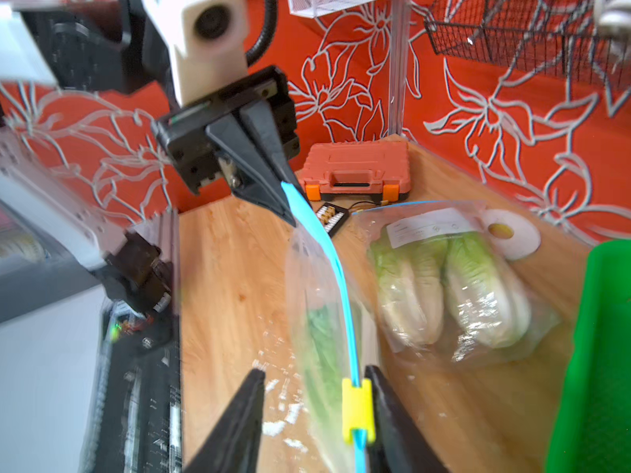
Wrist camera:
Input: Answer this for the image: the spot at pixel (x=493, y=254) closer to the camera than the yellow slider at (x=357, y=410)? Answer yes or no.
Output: no
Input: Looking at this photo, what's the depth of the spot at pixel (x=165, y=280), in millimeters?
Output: 566 mm
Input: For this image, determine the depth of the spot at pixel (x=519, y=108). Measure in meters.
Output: 0.525 m
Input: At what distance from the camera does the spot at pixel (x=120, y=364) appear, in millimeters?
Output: 452 mm
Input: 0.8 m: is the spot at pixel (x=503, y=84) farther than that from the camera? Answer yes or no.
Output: no
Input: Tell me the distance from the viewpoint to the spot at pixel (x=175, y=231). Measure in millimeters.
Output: 689 mm
